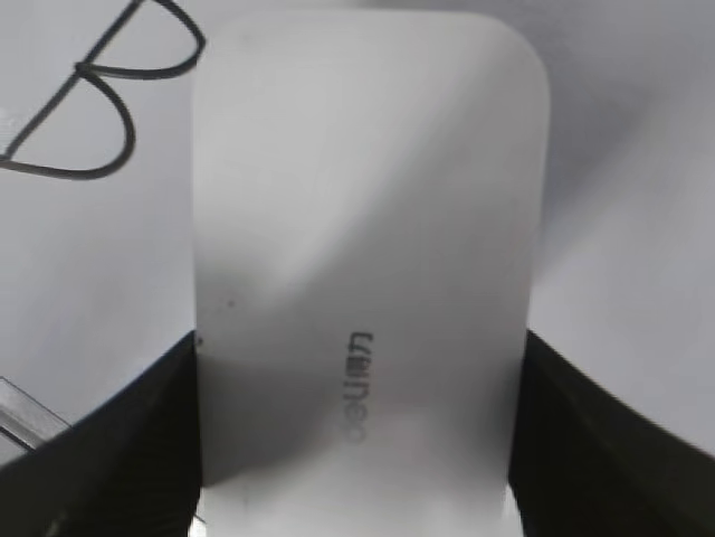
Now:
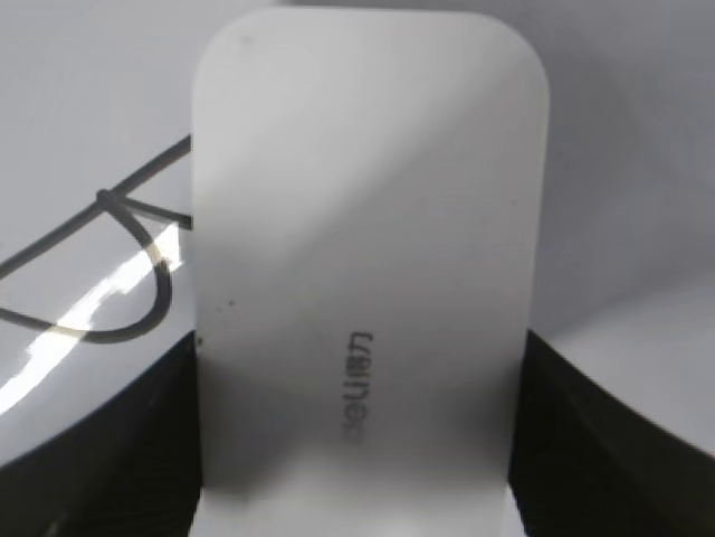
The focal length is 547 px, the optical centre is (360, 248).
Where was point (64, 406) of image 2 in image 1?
[83, 250]
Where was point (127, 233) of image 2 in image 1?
[106, 101]
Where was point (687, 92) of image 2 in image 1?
out of view
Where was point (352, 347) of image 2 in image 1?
moved
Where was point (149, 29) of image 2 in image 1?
out of view
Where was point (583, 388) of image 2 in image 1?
on the gripper
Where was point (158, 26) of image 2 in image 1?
out of view
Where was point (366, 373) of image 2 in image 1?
moved
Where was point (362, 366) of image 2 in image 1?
moved
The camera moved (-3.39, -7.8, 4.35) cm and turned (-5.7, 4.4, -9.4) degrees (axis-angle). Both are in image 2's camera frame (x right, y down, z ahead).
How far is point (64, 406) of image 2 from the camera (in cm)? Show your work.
Same point in image 1: (83, 250)
Lens distortion: small
With the camera's turn undone = (83, 250) rotated by (5.7, -4.4, 9.4) degrees = (34, 143)
Disparity in y = 143 − 406 = -263 px
Pixels from centre = 143 − 248 = -105 px
Depth = (focal length × move down − pixels from centre × move ahead) / disparity = (547 × (-7.8) − (-105) × 4.35) / (-263) = (-4266.6 − (-456.75)) / (-263) = -3809.85 / (-263) = 14.5 cm
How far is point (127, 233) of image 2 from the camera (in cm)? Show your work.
Same point in image 1: (106, 101)
Lens distortion: small
With the camera's turn undone = (106, 101) rotated by (5.7, -4.4, 9.4) degrees = (77, -13)
Disparity in y = -13 − 233 = -246 px
Pixels from centre = -13 − 248 = -261 px
Depth = (focal length × move down − pixels from centre × move ahead) / disparity = (547 × (-7.8) − (-261) × 4.35) / (-246) = (-4266.6 − (-1135.35)) / (-246) = -3131.25 / (-246) = 12.7 cm
